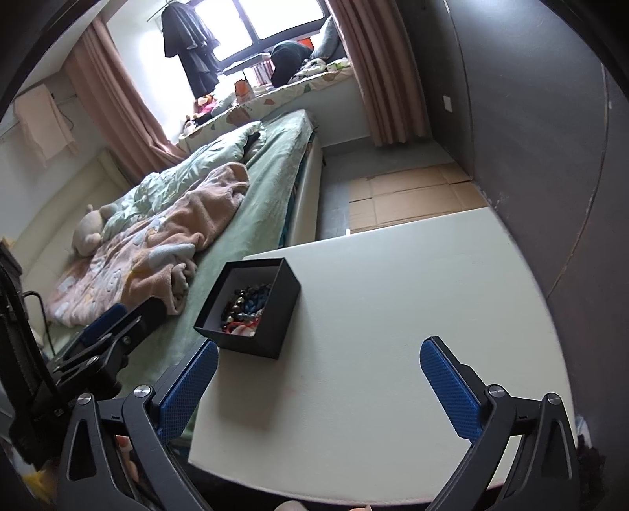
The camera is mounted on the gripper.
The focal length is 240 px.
- The point at (132, 164) — depth? Report lengths in centimetres. Answer in a sentence.
- From where the picture was taken, the point at (132, 164) is about 156.7 cm away.
- What's the depth of the point at (375, 246) in this frame? Report lengths in centimetres. Answer in a sentence.
- The depth of the point at (375, 246) is 34.2 cm.
- From the viewpoint of this shot, is the point at (177, 277) under 68 cm away?
- Yep
- does the camera sit more than 10 cm from the point at (241, 319)
- Yep
- Is the camera closer to the point at (261, 370) than to the point at (268, 420)?
- Nope
- Compute the depth of the point at (304, 315) in camera coordinates. Report lengths in centimetres. Answer in a sentence.
- Along the camera's viewing axis, the point at (304, 315) is 30.8 cm out.
